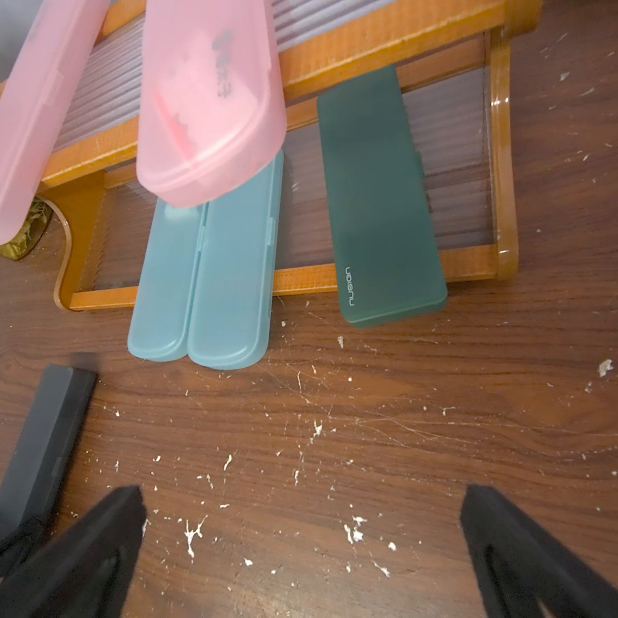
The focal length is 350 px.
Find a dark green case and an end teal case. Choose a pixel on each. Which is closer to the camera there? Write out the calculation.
Dark green case: pixel (388, 262), depth ≈ 23.3 cm
End teal case: pixel (233, 290), depth ≈ 29.9 cm
Comparison: 23.3 < 29.9
Closer: dark green case
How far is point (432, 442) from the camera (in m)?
0.233
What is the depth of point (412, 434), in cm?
24.0
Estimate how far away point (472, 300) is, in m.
0.245
